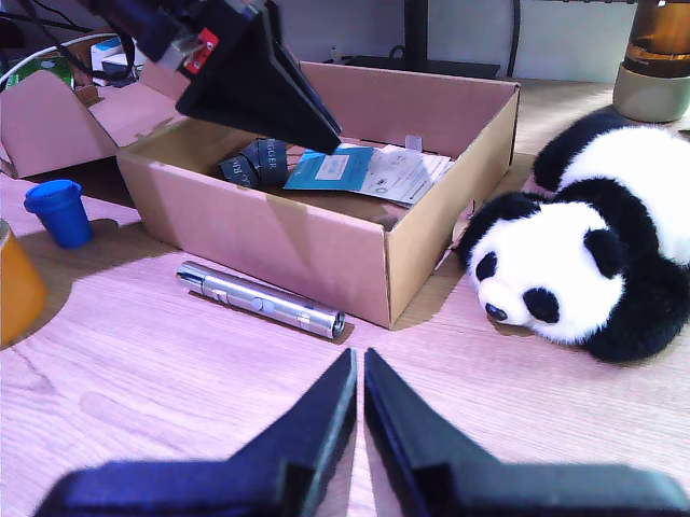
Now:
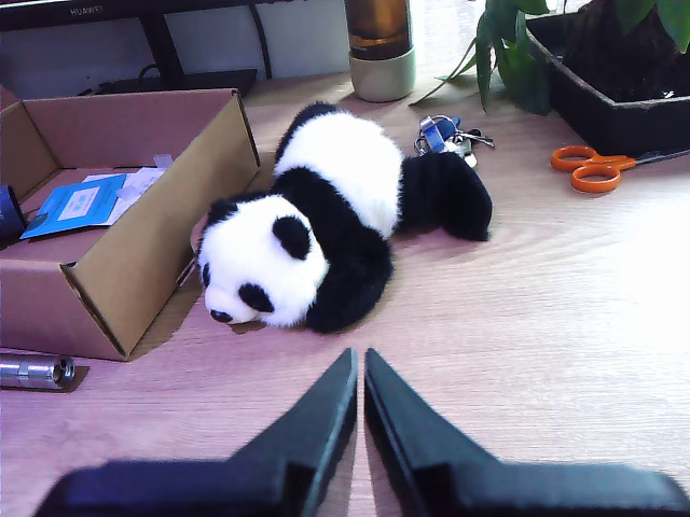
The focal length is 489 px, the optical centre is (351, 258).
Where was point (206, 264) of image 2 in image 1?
[489, 256]
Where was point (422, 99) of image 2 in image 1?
out of view
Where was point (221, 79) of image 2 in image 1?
[465, 70]
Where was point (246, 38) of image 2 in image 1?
[499, 32]
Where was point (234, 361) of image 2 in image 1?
[501, 361]
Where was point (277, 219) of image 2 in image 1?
[590, 230]
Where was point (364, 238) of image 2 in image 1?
[665, 270]
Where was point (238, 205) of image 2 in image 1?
[540, 205]
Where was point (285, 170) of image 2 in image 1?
[584, 178]
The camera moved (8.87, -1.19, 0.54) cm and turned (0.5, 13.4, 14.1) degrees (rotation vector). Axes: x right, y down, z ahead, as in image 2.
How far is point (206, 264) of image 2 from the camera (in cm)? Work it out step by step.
In image 1: (489, 256)
Lens distortion: small
Without the rotation = (489, 256) rotated by (-0.5, -13.4, -14.1) degrees = (368, 242)
Shift in x = 368 - 206 = 162 px
Pixels from centre = 368 - 351 = 17 px
Depth = (focal length * move right - pixels from centre * move ahead) / shift = (489 * 8.87 - 17 * 0.54) / 162 = (4337.43 - 9.18) / 162 = 4328.25 / 162 = 26.7 cm
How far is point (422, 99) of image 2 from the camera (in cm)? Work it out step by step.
In image 1: out of view, so can't triangulate
Depth ≈ 48.0 cm
